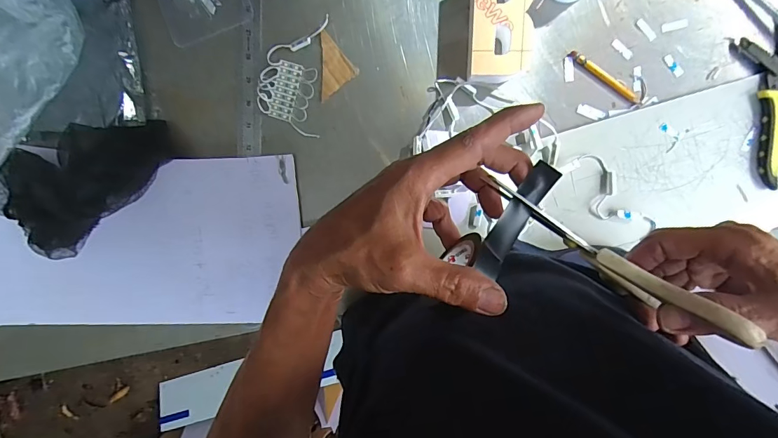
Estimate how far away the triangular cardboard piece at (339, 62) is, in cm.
44.8
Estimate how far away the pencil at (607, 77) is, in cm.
42.5
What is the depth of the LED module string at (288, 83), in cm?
44.9
